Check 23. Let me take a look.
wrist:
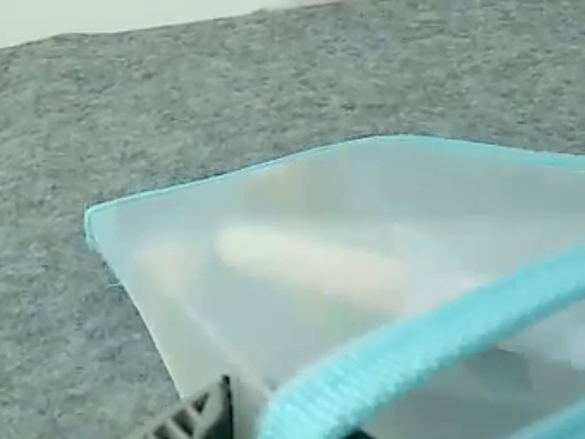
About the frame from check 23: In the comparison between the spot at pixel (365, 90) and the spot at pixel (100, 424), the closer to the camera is the spot at pixel (100, 424).
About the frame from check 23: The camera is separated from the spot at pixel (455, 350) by 10.2 cm.
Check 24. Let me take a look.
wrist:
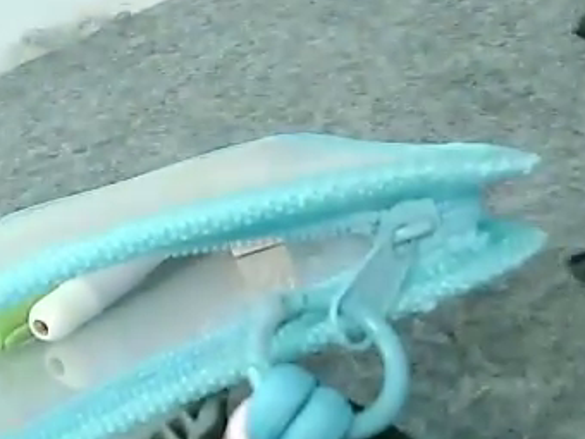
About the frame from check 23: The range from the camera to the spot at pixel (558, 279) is 10.7 cm.
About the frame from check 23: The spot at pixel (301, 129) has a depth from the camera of 34.8 cm.
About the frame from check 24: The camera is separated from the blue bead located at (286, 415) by 9.9 cm.
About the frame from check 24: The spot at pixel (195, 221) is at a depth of 10.8 cm.
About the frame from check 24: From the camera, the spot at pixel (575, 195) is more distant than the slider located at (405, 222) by 15.0 cm.
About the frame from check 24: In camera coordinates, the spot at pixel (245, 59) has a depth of 39.0 cm.
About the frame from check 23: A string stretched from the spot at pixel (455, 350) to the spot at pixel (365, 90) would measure 27.5 cm.
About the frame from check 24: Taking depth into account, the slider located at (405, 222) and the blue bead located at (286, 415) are 3.8 cm apart.
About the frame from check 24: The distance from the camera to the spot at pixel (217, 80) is 38.3 cm.
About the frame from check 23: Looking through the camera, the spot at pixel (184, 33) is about 43.1 cm away.
